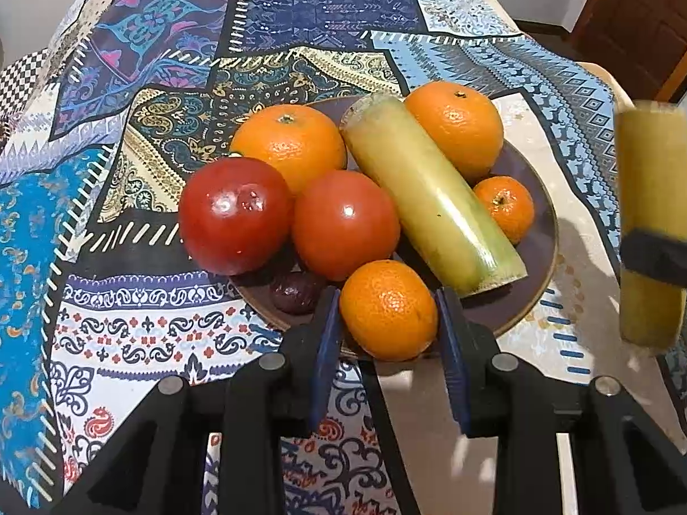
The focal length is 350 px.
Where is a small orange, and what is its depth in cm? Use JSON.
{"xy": [388, 309], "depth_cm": 9.8}
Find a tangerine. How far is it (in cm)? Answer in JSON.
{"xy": [462, 121], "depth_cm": 18.4}
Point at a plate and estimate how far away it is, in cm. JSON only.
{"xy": [503, 306], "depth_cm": 15.0}
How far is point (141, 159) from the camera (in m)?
0.177
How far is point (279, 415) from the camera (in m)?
0.063
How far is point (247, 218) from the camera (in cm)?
11.7
